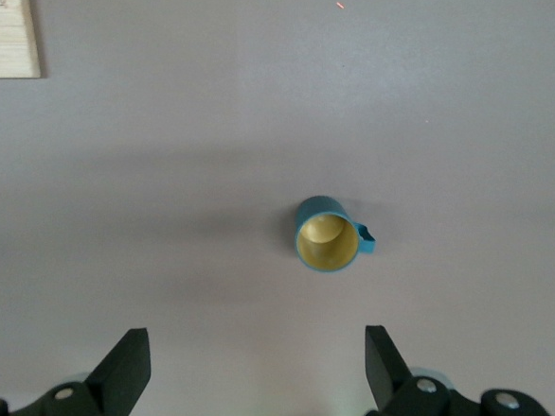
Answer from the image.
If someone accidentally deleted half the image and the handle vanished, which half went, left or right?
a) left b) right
b
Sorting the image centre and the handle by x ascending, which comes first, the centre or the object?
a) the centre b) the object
a
